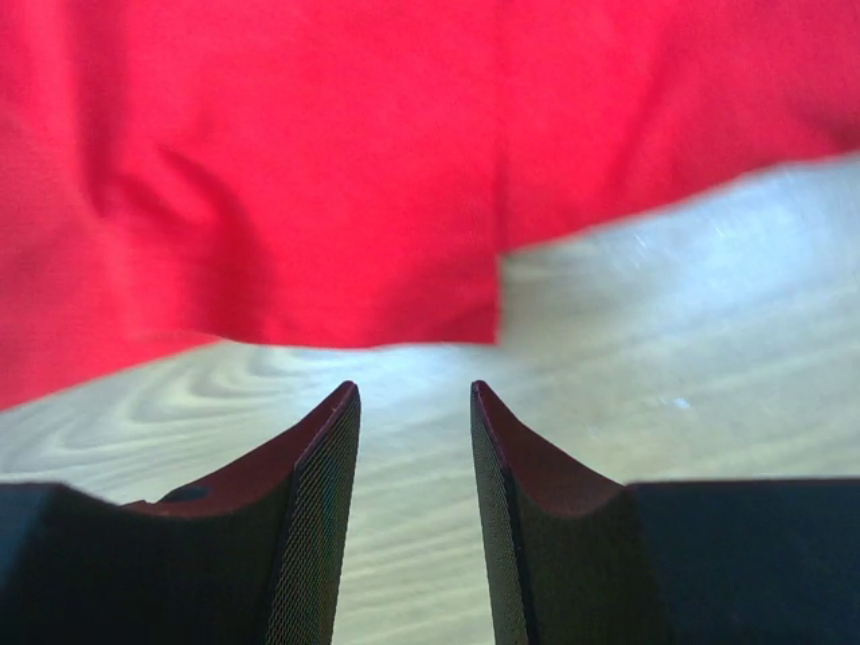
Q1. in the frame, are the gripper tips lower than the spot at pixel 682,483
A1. No.

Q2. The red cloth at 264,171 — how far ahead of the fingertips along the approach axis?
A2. 64 millimetres.

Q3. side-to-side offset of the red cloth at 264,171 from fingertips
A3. 47 millimetres to the left.

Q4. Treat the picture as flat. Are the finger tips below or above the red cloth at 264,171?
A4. Below.

